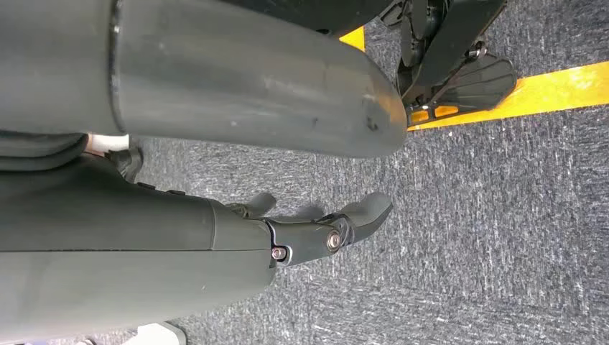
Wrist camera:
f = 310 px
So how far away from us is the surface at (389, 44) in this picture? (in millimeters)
Roughly 645 mm
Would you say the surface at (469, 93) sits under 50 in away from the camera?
Yes
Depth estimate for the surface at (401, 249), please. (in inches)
Roughly 25.1 in
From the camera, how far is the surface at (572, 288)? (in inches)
Roughly 18.8 in
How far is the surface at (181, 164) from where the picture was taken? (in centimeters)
Roughly 107.9 cm
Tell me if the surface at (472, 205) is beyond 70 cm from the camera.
No
